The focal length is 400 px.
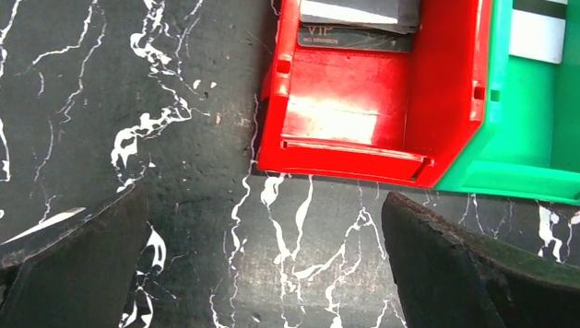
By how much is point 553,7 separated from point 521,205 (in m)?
0.156

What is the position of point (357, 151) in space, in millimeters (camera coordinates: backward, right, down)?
(-250, 41, -8)

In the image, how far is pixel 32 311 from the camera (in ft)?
0.252

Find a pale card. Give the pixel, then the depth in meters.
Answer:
[537, 22], 0.313 meters

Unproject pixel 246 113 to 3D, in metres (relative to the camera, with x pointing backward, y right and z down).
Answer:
(-0.284, -0.031, -0.036)

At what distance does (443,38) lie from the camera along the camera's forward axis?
0.266 meters

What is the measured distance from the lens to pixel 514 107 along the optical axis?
0.317 m

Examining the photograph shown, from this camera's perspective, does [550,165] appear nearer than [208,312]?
No

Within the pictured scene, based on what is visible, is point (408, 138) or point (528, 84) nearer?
point (408, 138)

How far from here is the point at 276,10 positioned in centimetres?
28.8

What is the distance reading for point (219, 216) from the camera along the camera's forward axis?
0.921 feet

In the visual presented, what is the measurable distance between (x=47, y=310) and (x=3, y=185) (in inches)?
8.88

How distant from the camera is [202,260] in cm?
27.9

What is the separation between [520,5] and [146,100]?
0.292 metres

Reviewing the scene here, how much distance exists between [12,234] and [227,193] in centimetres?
14.7

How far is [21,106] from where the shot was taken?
0.259 meters

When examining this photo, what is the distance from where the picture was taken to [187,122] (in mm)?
277

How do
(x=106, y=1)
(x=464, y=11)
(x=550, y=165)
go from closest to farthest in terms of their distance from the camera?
1. (x=464, y=11)
2. (x=106, y=1)
3. (x=550, y=165)
